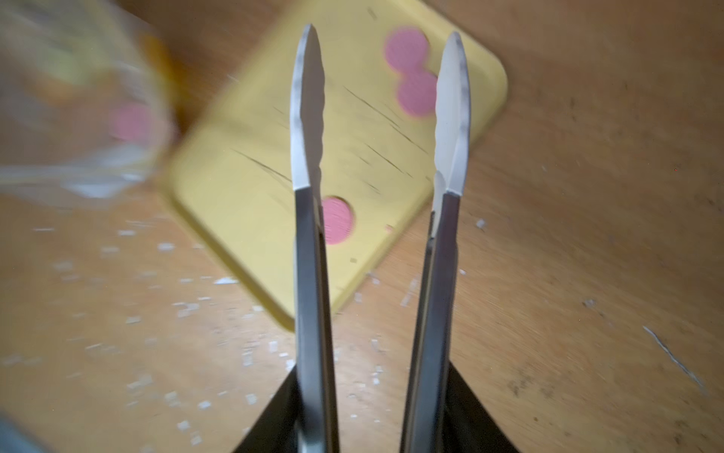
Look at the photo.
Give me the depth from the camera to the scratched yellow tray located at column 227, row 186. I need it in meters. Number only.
0.255
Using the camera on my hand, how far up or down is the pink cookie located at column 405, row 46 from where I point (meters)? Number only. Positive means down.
-0.122
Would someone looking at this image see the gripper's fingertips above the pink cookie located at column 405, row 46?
no
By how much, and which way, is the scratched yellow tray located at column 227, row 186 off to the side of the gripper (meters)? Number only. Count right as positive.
-0.142
